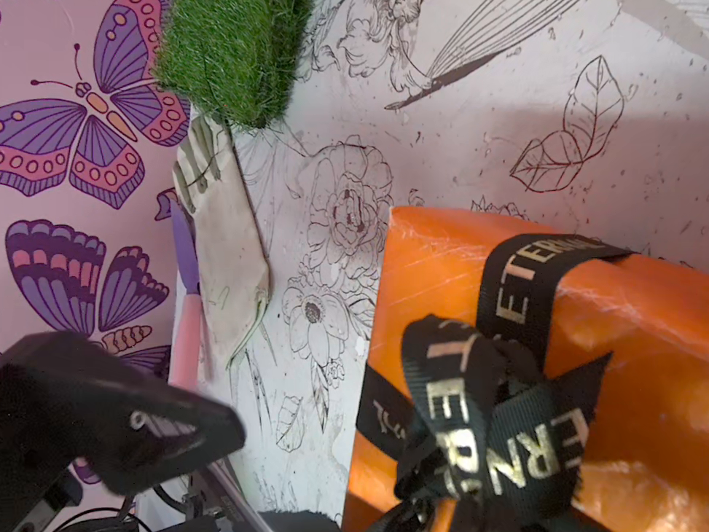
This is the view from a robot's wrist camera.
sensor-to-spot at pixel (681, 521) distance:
9 cm
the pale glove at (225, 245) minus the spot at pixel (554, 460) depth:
43 cm
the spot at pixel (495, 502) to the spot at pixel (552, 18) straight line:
21 cm
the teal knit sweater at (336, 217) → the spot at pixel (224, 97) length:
Not in the image
